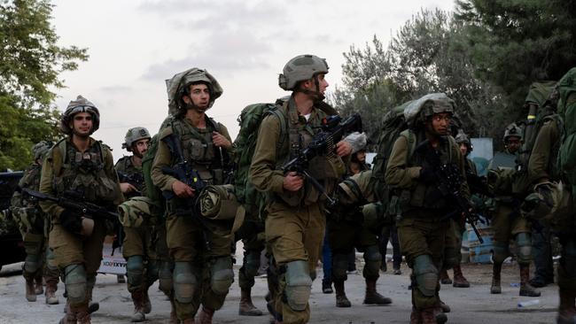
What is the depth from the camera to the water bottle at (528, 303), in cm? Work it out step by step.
Opposite edges: (517, 305), (539, 301)
Actual span across the view ≈ 24.8 cm
Span in pixels = sqrt((539 - 517)^2 + (305 - 301)^2) = 22 px
Focal length ≈ 890 px
Depth = focal length * actual span / span in pixels = 890 * 24.8 / 22 = 1003.3 cm
